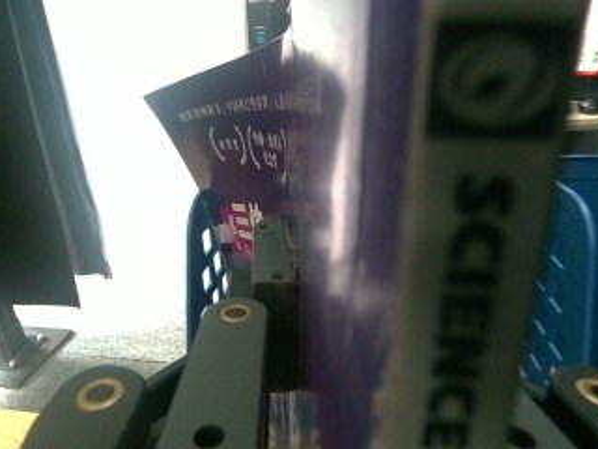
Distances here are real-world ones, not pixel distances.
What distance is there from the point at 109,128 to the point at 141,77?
0.248m

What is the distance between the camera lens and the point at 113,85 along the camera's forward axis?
152.2 centimetres

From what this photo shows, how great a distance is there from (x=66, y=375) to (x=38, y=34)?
3.841 ft

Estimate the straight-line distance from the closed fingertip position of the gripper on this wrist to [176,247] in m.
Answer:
1.732

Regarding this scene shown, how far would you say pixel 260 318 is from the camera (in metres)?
0.079

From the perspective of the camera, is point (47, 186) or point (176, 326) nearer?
point (47, 186)

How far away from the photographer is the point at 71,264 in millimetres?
1346

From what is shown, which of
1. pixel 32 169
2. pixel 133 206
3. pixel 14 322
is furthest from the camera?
pixel 133 206

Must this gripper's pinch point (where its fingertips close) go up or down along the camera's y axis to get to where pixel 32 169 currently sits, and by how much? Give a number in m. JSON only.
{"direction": "up", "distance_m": 0.180}

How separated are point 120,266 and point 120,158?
20.41 inches

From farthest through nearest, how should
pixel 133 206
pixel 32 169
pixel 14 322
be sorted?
pixel 133 206, pixel 14 322, pixel 32 169

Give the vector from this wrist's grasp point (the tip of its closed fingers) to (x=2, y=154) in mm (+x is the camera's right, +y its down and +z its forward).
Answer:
(-899, -221, 1045)

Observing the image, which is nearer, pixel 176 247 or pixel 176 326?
pixel 176 326

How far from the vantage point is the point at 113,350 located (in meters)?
1.400

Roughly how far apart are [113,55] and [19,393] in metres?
1.221

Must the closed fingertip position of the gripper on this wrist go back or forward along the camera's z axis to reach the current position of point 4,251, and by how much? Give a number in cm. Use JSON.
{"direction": "forward", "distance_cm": 116.2}

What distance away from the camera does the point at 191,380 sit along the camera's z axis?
0.062 metres

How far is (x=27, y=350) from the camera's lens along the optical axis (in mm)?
1382

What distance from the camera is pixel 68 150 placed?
5.079ft

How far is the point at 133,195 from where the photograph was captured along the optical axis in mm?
1684

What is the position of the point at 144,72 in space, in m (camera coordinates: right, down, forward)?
(-0.588, -0.580, 1.501)

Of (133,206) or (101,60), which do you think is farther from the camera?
(133,206)

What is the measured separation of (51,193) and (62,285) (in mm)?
339

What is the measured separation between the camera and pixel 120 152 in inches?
63.65

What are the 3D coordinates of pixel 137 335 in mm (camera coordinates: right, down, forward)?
(-609, 418, 1480)

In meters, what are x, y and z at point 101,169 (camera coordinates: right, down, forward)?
(-0.833, -0.233, 1.650)

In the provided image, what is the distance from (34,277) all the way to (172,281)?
0.599m
